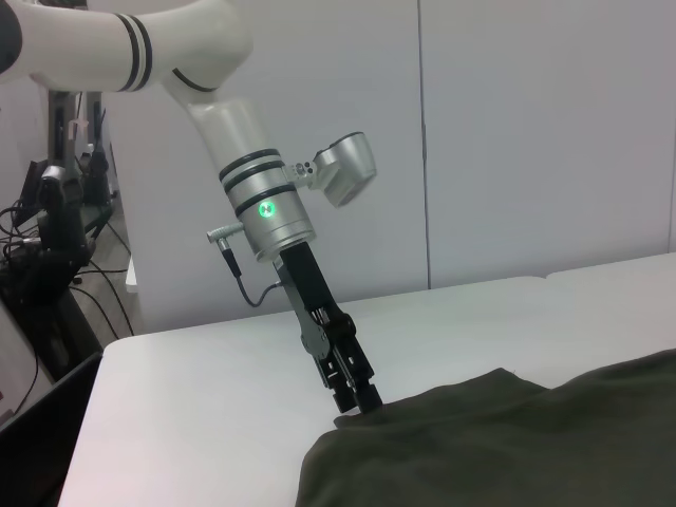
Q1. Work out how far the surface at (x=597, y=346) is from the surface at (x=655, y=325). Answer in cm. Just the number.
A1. 9.1

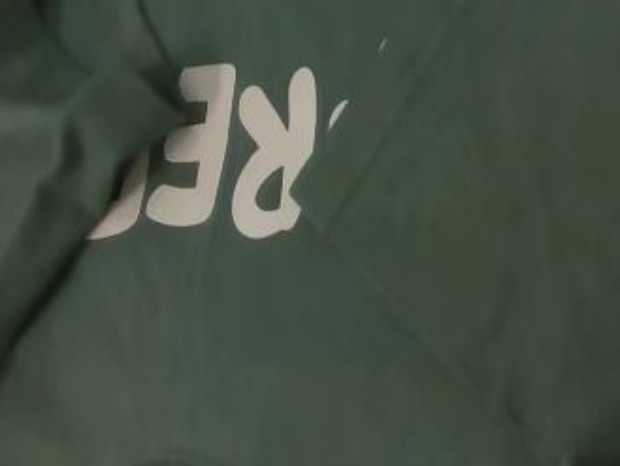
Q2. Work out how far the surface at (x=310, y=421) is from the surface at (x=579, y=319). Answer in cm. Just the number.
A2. 9.0

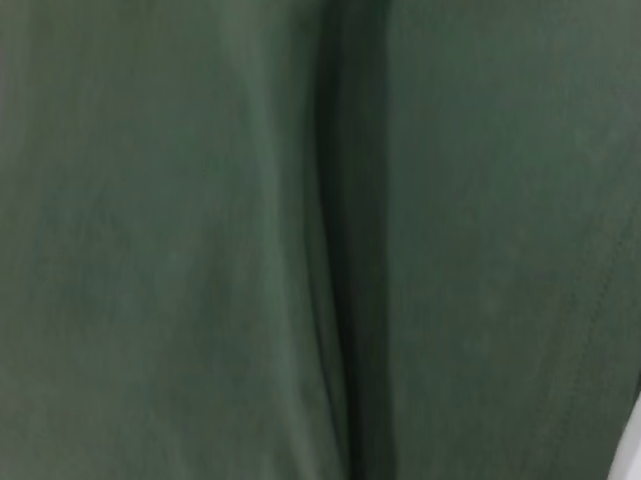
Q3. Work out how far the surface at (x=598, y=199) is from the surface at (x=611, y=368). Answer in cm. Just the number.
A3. 4.3

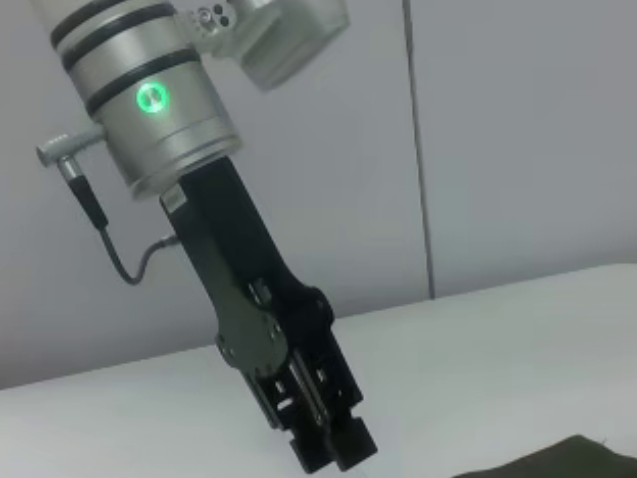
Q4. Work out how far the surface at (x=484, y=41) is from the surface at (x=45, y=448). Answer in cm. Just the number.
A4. 42.2

